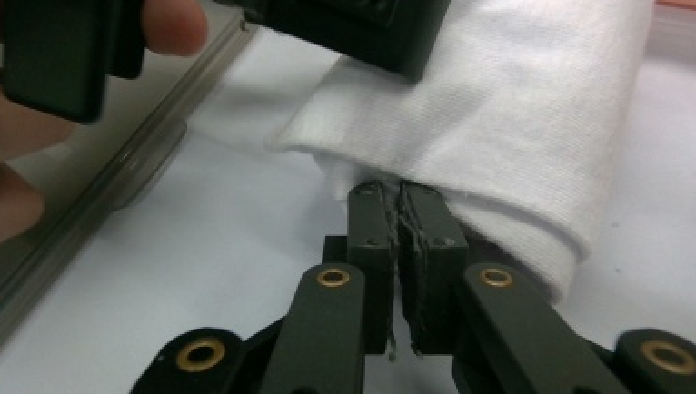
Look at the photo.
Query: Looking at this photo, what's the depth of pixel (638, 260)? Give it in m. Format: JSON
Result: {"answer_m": 0.098}
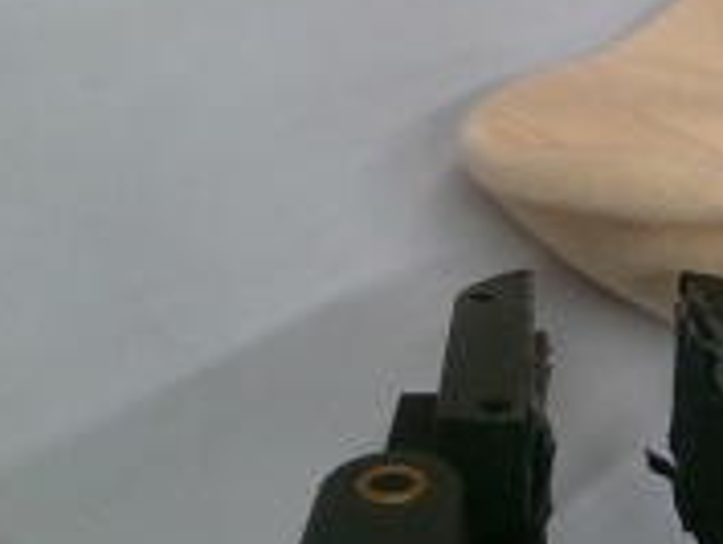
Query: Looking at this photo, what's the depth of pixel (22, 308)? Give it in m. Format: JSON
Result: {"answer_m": 0.114}
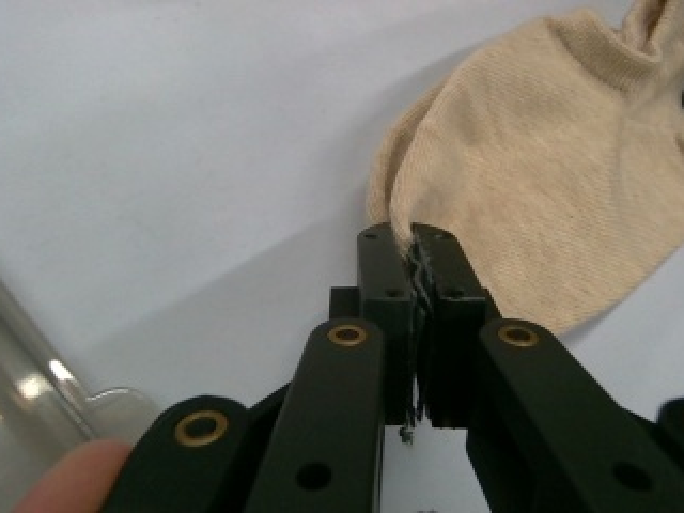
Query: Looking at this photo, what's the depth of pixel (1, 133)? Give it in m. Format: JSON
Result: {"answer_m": 0.112}
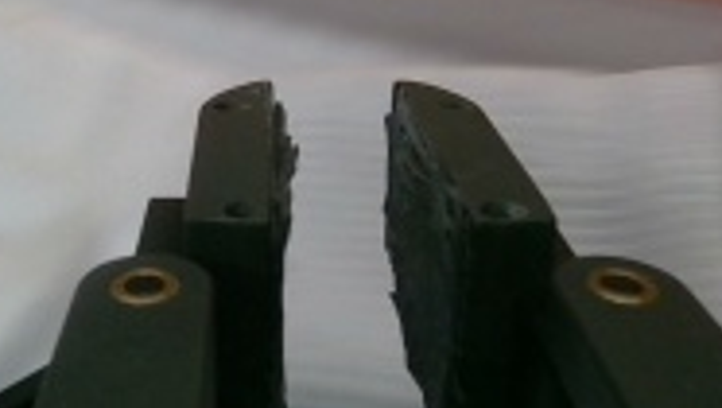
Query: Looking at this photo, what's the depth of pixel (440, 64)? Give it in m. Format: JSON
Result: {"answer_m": 0.180}
